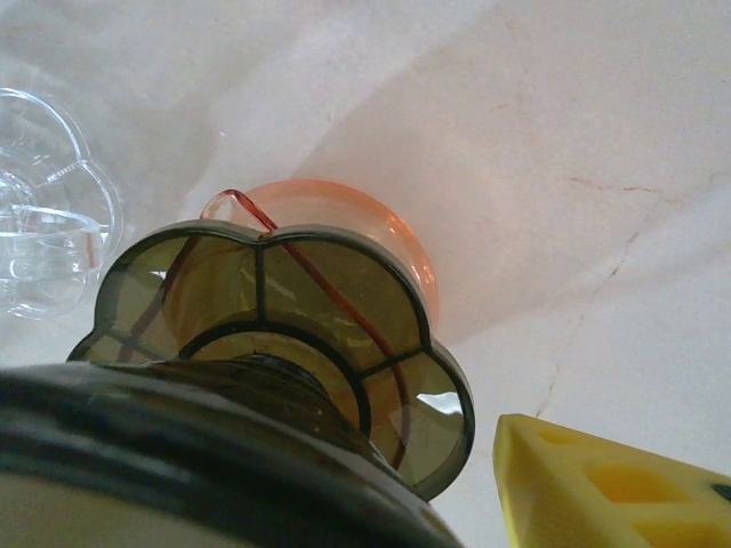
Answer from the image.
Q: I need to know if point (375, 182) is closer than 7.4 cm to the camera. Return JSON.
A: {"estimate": false}
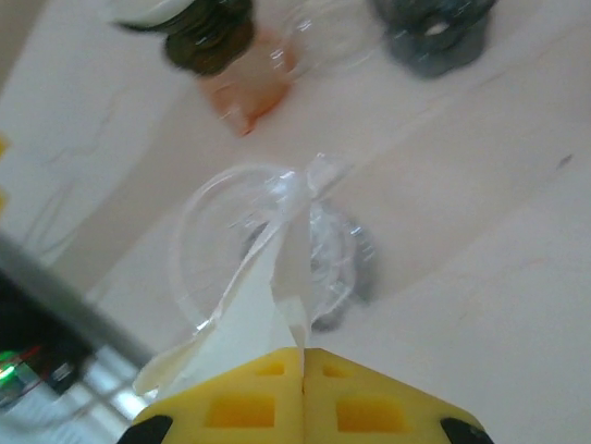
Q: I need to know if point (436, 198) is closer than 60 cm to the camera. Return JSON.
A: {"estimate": true}
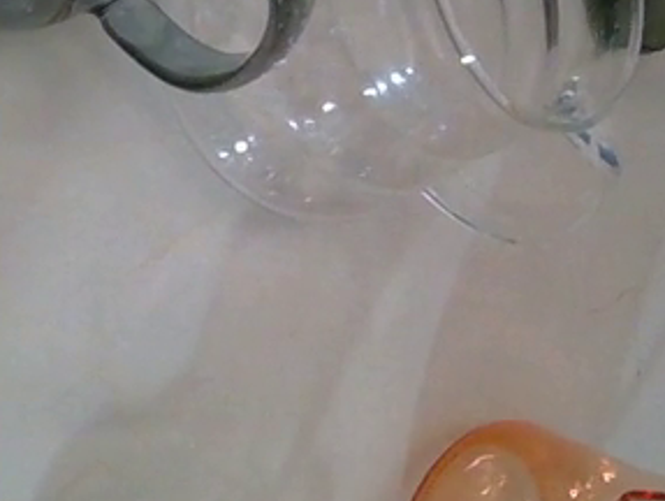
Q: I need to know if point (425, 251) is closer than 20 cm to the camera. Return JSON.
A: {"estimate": false}
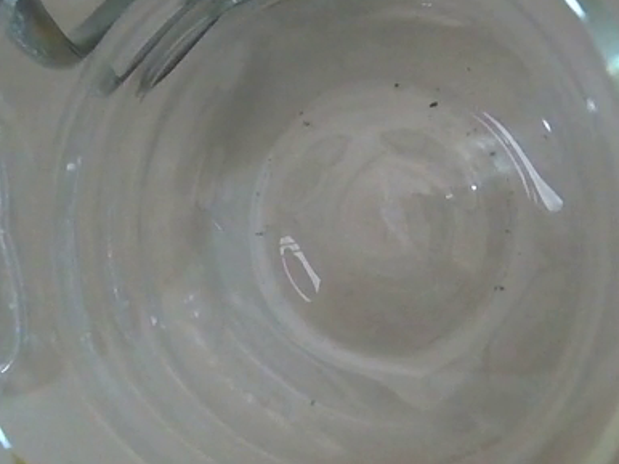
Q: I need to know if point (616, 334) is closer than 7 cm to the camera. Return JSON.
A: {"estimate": false}
